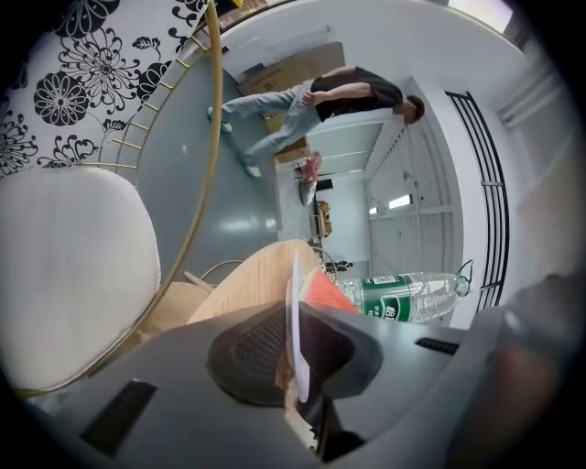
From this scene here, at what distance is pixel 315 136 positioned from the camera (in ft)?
8.98

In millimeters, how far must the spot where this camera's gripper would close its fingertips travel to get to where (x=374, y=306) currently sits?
135

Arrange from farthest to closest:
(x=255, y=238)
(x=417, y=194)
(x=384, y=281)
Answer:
(x=417, y=194)
(x=255, y=238)
(x=384, y=281)

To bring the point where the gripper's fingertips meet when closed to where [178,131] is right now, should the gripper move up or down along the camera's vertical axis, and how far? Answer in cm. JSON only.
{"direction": "up", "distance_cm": 67.2}

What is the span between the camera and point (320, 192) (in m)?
5.76

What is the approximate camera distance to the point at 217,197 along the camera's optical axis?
0.92m

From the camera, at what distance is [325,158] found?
154.41 inches

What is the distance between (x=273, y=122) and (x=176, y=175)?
1985mm

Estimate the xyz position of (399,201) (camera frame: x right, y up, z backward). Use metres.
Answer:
(2.256, 0.673, -2.387)

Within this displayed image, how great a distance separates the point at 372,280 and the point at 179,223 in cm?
84.7

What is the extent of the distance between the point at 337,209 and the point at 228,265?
549.6cm

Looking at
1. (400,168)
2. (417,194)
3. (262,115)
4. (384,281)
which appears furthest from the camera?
(400,168)

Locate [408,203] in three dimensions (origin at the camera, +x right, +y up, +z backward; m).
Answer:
(2.172, 0.564, -2.055)

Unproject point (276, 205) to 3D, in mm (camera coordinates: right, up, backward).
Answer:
(-209, 420, -1977)

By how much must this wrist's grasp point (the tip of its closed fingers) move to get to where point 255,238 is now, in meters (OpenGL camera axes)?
(-0.354, 0.012, -1.253)

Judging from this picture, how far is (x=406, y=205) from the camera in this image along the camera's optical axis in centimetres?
223.6

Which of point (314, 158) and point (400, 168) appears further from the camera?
point (314, 158)

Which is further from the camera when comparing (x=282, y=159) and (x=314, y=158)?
(x=314, y=158)

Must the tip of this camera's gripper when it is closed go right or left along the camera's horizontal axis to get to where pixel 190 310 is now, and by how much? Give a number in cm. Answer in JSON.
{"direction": "left", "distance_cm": 34.3}

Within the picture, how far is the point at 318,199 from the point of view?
230.40 inches

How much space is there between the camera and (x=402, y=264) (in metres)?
2.93

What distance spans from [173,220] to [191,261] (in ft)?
0.82

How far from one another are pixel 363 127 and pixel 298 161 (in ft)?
5.77

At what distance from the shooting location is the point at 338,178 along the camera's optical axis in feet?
17.43

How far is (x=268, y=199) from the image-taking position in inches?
67.97

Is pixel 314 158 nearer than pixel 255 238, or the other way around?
pixel 255 238

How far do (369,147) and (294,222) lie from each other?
307.0 centimetres
